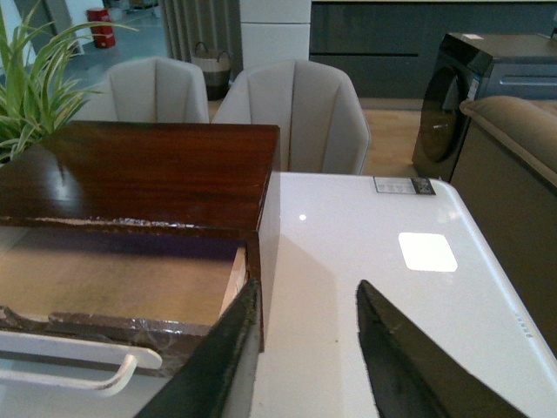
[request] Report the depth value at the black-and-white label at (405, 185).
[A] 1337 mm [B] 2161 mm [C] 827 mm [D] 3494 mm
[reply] [C] 827 mm
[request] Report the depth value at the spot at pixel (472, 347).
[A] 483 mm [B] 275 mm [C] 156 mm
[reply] [A] 483 mm
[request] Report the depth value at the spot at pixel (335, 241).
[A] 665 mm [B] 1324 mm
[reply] [A] 665 mm
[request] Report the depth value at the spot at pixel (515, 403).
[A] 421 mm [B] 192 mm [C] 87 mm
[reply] [A] 421 mm
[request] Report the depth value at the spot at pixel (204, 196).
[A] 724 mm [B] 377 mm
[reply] [B] 377 mm
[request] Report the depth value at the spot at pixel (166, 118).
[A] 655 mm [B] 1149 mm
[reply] [B] 1149 mm
